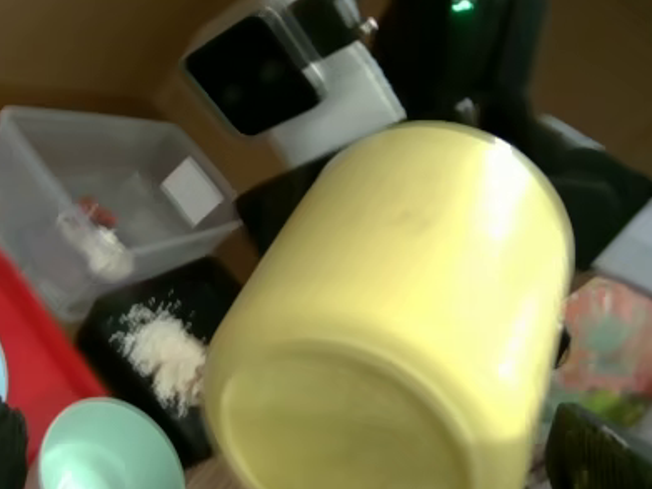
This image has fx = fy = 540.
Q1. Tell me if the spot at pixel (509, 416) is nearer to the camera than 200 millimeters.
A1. yes

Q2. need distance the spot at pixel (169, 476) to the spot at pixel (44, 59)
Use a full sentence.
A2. In the real scene, the spot at pixel (169, 476) and the spot at pixel (44, 59) are separated by 581 millimeters, point to point.

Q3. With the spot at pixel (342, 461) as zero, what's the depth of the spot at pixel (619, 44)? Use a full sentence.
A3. Depth-wise, the spot at pixel (619, 44) exceeds the spot at pixel (342, 461) by 724 millimeters.

